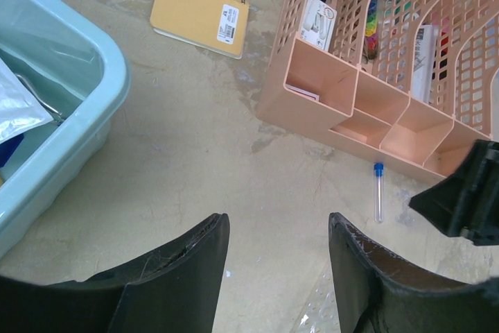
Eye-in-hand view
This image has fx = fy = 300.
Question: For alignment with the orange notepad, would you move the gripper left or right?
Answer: left

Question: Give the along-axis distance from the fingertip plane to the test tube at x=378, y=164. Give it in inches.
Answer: 8

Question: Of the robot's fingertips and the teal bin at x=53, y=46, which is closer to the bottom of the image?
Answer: the robot's fingertips

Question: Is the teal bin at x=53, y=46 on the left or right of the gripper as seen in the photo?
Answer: left

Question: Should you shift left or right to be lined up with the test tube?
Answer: right

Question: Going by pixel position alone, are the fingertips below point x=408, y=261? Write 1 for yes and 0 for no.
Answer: 0

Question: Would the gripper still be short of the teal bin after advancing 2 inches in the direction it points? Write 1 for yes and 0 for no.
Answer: 1

